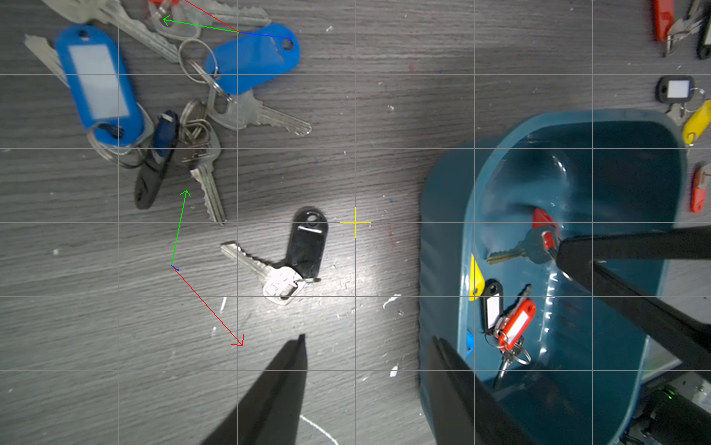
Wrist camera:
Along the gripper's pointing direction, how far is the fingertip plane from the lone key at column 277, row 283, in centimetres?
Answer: roughly 5.9 cm
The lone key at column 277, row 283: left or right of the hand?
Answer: left
